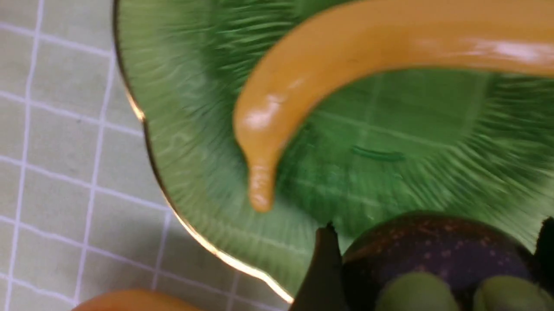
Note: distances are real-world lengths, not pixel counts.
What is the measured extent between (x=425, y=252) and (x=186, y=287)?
0.165 metres

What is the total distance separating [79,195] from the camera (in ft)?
0.776

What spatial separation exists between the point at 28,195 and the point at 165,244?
92mm

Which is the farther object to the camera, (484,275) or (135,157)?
(135,157)

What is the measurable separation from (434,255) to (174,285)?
172 mm

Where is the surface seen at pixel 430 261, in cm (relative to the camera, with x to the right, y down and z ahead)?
(3.9, 2.7, 10.6)

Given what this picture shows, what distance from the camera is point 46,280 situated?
0.249 m

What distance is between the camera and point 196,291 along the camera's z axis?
0.231 meters

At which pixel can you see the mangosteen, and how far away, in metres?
(437, 250), 0.107 metres

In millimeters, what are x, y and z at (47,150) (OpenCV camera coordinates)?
(-142, -8, 236)

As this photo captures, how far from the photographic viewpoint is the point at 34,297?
252mm

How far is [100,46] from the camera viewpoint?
0.711 ft

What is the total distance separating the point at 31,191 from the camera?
0.242m

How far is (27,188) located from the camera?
242 mm

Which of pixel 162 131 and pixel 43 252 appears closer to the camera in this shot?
pixel 162 131

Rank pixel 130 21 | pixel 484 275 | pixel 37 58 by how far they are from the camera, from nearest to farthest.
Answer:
pixel 484 275
pixel 130 21
pixel 37 58

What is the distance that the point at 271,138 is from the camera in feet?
0.524

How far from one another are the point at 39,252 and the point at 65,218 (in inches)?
1.19
